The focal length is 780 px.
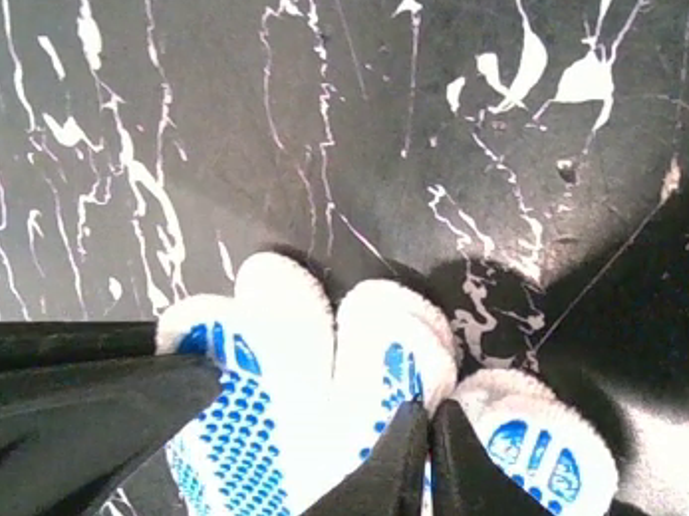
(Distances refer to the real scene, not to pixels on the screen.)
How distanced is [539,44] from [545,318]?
49 mm

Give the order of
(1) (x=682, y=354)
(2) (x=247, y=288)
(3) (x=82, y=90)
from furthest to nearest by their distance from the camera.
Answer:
(3) (x=82, y=90), (2) (x=247, y=288), (1) (x=682, y=354)

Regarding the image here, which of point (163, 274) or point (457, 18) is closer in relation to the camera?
point (457, 18)

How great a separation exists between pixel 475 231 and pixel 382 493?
6.2 centimetres

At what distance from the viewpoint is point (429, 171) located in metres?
0.144

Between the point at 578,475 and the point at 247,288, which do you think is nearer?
the point at 578,475

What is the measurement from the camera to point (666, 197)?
0.376 feet

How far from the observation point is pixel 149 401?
0.503 ft

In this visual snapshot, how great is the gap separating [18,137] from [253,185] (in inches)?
3.88

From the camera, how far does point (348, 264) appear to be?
0.169 metres

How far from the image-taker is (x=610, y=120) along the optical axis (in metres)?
0.116

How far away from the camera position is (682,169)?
0.111 m

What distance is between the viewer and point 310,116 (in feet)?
0.519

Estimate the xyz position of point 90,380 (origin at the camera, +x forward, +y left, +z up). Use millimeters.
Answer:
(146, 45, -22)

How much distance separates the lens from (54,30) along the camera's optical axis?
0.675ft

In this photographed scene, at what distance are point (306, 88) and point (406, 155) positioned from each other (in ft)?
0.083

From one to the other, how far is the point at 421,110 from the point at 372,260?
0.121 feet

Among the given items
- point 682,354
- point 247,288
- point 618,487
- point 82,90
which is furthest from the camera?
point 82,90

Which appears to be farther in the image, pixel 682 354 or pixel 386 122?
pixel 386 122

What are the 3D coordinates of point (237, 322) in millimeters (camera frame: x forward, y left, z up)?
(154, 20, -13)

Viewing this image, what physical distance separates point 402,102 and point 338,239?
1.46 inches

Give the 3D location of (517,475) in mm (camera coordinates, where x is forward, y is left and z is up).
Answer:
(138, -32, -40)

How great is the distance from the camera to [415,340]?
0.150 meters
